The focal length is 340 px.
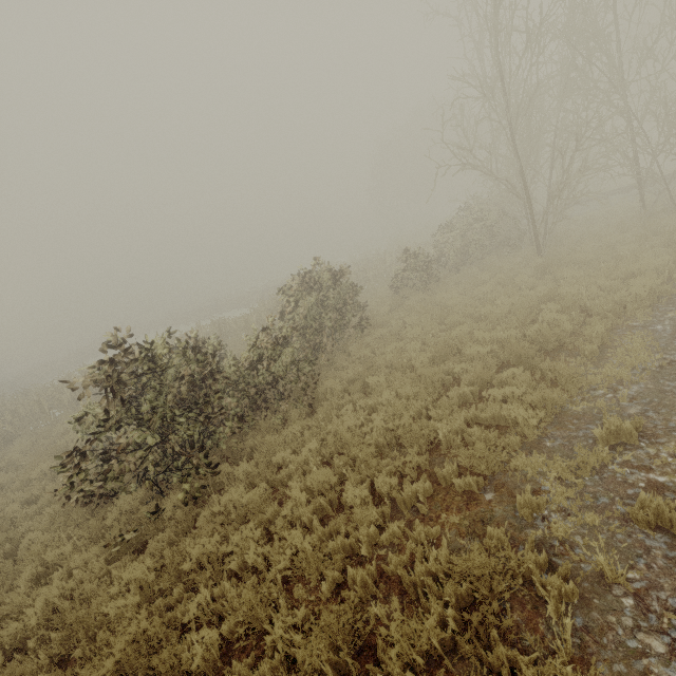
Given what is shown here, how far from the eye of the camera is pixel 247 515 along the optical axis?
6.10 meters

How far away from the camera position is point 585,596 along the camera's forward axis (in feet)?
11.4

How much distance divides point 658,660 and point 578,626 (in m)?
0.56

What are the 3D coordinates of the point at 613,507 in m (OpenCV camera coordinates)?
(3.41, 2.10, 4.18)

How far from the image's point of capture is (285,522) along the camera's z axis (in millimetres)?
5664

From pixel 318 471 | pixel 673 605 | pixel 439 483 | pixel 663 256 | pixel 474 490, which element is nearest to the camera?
pixel 673 605

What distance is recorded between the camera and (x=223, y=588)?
15.5 feet

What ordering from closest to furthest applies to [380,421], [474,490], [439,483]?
[474,490], [439,483], [380,421]

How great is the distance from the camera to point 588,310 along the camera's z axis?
29.6 feet

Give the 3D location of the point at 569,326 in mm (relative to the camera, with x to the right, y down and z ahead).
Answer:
(5450, -261, 7945)

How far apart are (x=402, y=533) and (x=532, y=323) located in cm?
748

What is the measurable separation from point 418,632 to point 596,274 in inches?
431

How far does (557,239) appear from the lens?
1619 cm

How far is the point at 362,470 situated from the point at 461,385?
9.58 feet

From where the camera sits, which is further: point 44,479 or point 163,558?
point 44,479

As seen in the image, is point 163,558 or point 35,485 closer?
point 163,558

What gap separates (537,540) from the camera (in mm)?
4133

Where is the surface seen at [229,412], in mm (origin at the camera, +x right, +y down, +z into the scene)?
(-2760, 1898, 8617)

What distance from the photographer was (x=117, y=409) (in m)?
6.48

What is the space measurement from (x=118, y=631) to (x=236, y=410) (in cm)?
402

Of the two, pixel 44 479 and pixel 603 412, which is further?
pixel 44 479

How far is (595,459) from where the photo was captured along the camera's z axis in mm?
4426

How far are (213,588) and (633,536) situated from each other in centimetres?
528
